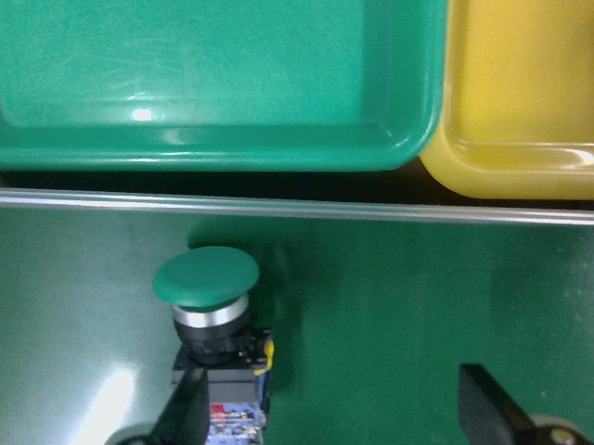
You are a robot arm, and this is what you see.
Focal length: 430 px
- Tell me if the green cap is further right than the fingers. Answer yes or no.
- No.
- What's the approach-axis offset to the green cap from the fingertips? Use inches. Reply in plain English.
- The gripper's remaining advance to be level with the green cap is 0.4 inches.
